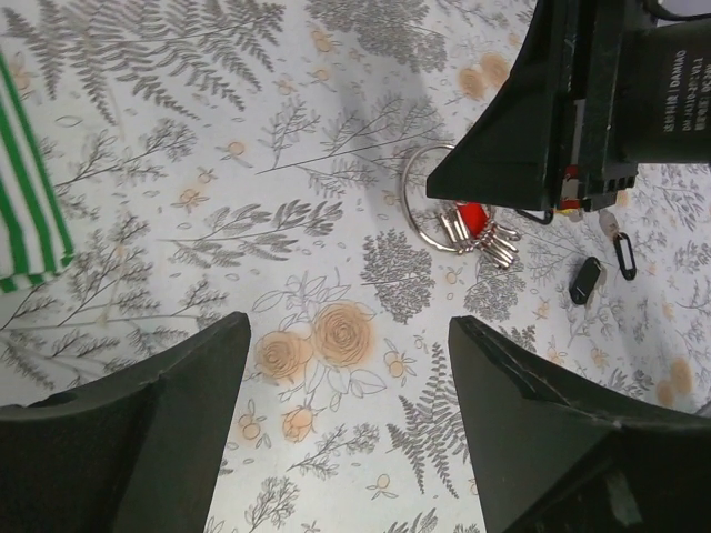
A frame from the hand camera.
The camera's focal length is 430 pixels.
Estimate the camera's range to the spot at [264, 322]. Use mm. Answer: 240
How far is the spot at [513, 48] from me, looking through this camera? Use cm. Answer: 41.0
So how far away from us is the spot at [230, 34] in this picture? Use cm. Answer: 26.6
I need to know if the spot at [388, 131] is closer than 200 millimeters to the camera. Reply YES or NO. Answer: NO
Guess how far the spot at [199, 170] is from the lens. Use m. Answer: 0.239
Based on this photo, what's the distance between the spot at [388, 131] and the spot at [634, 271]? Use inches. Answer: 11.7
